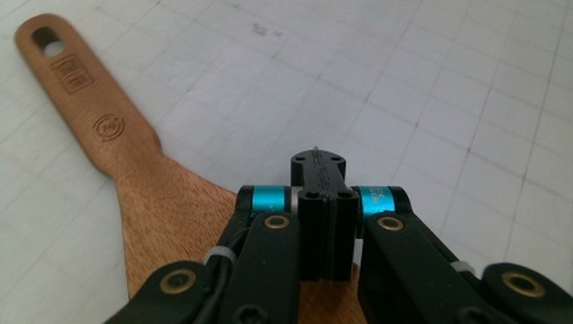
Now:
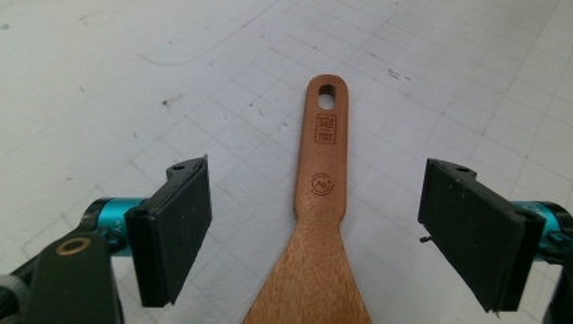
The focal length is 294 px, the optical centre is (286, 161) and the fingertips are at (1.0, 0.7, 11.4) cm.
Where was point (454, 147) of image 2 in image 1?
[329, 123]
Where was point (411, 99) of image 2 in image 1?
[279, 62]
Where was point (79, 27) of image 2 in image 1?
out of view
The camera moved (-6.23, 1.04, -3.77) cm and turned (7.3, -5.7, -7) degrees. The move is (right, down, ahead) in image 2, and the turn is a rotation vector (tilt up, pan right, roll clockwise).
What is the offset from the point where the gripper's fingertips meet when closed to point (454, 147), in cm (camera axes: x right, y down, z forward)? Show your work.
Match in image 1: (329, 123)
Lens distortion: small
With the camera's turn undone = (329, 123) rotated by (-7.3, 5.7, 7) degrees = (361, 168)
Parallax in x = 361 - 454 = -93 px
Pixels from centre = 361 - 286 = 75 px
Depth = (focal length · move right - pixels from centre · move ahead) / parallax = (294 · (-6.23) - 75 · (-3.77)) / (-93) = (-1831.62 - (-282.75)) / (-93) = -1548.87 / (-93) = 16.7 cm
Right of the camera = (x - centre x) · depth / focal length = (454 - 286) · 16.7 / 294 = 9.5 cm
Down from the camera = (y - centre y) · depth / focal length = (147 - 161) · 16.7 / 294 = -0.8 cm
Offset = (right, down, depth) - fingertips = (9.5, -0.8, 16.7) - (1.0, 0.7, 11.4) = (8.5, -1.5, 5.3) cm
Between the fingers? no
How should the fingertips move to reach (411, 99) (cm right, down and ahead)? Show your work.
Match in image 1: (279, 62)
Lens distortion: small
With the camera's turn undone = (279, 62) rotated by (-7.3, 5.7, 7) degrees = (318, 103)
Parallax in x = 318 - 411 = -93 px
Pixels from centre = 318 - 286 = 32 px
Depth = (focal length · move right - pixels from centre · move ahead) / parallax = (294 · (-6.23) - 32 · (-3.77)) / (-93) = (-1831.62 - (-120.64)) / (-93) = -1710.98 / (-93) = 18.4 cm
Right of the camera = (x - centre x) · depth / focal length = (411 - 286) · 18.4 / 294 = 7.8 cm
Down from the camera = (y - centre y) · depth / focal length = (99 - 161) · 18.4 / 294 = -3.9 cm
Offset = (right, down, depth) - fingertips = (7.8, -3.9, 18.4) - (1.0, 0.7, 11.4) = (6.8, -4.6, 7.0) cm
Between the fingers? no
